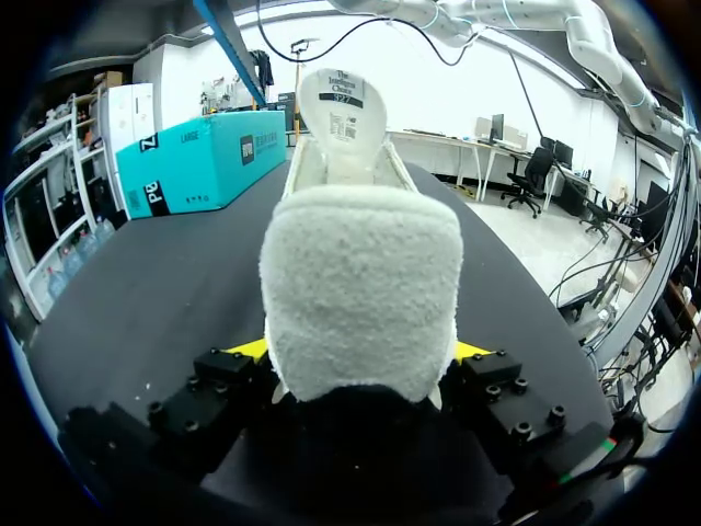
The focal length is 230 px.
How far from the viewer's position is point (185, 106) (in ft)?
6.914

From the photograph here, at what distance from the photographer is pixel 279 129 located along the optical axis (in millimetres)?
548

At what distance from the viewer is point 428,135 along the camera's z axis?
2265 millimetres

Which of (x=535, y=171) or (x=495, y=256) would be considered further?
(x=535, y=171)

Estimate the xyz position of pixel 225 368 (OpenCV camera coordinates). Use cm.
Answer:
(-4.3, 3.7, 6.1)

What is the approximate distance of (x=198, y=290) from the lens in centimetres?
17.5

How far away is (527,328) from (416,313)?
0.164m

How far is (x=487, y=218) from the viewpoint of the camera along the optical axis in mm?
2175

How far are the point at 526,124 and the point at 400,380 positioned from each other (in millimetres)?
4283

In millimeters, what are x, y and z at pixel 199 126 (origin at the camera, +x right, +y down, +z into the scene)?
(-230, -193, 241)

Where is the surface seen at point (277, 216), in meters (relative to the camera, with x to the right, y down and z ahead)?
(-0.019, -0.010, 0.054)

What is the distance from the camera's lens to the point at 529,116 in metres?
2.415

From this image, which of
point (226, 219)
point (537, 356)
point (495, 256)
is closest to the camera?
point (537, 356)

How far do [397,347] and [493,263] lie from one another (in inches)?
8.65

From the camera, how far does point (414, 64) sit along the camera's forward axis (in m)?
2.171

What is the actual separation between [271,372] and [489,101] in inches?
151.64

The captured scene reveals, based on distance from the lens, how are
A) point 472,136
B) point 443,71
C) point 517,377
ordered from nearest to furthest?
point 517,377 → point 443,71 → point 472,136

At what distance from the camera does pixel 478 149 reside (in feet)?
8.632

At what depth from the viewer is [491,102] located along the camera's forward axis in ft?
7.860

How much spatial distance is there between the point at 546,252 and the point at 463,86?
8.084 feet

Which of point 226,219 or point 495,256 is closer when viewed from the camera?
point 495,256

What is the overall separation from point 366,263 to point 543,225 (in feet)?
10.720

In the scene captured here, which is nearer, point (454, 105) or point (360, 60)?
point (360, 60)
